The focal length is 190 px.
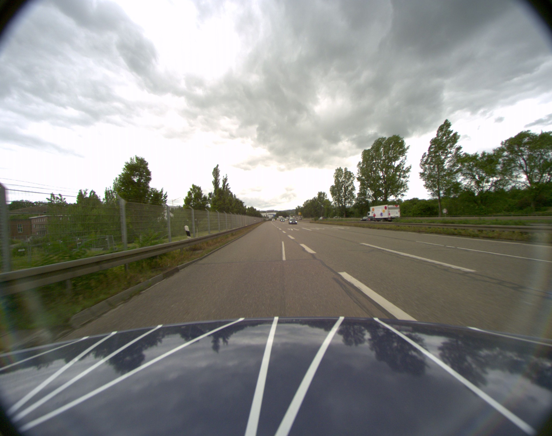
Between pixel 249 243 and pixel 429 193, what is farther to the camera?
pixel 429 193

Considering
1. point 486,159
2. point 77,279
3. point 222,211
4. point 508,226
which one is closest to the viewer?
point 77,279

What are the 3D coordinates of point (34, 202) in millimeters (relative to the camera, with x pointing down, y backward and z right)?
(-337, -3659, -4580)

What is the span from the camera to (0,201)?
3.16 meters

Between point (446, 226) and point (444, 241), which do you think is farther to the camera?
point (446, 226)

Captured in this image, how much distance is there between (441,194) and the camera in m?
39.6

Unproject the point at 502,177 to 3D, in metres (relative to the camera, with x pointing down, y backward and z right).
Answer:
(-6.26, -28.54, 33.13)

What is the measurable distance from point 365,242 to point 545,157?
106 ft

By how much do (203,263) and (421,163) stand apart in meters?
49.4

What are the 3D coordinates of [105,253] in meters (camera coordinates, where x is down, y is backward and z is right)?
(0.87, -5.17, -4.56)

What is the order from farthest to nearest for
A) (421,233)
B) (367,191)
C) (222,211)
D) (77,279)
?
(367,191) > (222,211) > (421,233) > (77,279)

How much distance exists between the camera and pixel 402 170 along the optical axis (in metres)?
55.4

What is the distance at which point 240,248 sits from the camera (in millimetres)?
10949

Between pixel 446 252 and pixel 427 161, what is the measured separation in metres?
42.6

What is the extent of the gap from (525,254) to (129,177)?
15.0 meters

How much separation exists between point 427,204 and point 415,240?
43.8 metres

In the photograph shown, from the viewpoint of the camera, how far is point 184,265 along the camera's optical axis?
6.91 meters

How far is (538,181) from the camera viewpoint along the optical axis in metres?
26.8

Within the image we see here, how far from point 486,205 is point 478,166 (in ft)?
25.4

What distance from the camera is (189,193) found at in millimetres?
17995

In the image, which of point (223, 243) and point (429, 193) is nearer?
point (223, 243)

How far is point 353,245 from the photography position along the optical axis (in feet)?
34.4

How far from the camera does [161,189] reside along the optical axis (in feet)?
134
